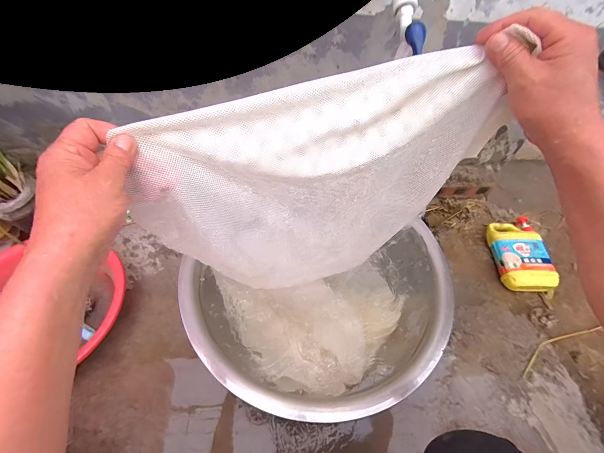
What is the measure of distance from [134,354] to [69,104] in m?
0.68

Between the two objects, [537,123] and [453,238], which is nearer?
[537,123]

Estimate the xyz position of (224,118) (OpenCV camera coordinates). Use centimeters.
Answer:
(-7.9, -11.1, 29.7)

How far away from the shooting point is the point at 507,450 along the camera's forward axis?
275 mm

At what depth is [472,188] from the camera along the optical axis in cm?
106.1

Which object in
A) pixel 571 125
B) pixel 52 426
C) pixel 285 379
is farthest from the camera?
pixel 285 379

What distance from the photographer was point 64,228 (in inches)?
8.56

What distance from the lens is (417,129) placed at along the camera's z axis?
1.089 ft

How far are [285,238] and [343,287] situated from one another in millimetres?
273

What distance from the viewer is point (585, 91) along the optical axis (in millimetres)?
243

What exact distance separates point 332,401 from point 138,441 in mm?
425

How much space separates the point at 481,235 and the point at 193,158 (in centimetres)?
104.5

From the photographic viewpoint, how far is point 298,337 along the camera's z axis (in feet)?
1.84

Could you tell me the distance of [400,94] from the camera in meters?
0.31

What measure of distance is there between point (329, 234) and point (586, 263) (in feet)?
1.01

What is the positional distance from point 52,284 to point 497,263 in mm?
1090

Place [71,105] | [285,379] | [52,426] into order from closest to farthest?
[52,426]
[285,379]
[71,105]

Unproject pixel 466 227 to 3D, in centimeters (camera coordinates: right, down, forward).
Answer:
(59.5, 0.3, 105.1)

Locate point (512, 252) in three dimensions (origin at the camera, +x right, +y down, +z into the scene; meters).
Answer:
(0.665, 0.081, 0.921)

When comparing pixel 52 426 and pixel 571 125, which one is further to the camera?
pixel 571 125

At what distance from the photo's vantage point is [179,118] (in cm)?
28.6

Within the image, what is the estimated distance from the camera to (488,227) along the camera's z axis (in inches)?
39.18

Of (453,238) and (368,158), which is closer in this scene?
(368,158)
